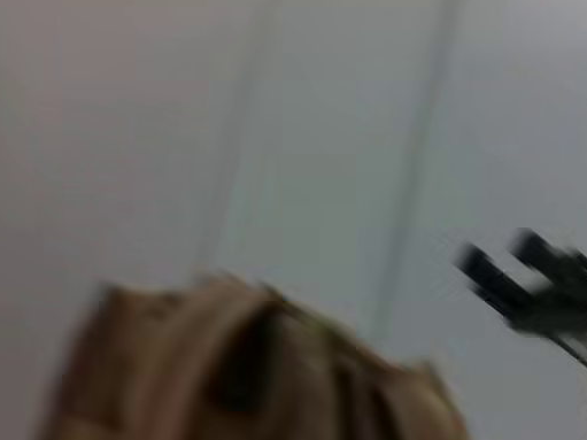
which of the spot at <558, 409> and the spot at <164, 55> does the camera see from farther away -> the spot at <558, 409>
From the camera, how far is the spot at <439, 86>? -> around 93.8 cm
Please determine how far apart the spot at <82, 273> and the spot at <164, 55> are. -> around 20.3 cm
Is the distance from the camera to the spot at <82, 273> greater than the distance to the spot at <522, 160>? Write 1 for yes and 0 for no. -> 0
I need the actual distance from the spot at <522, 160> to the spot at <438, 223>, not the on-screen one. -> around 15.7 cm
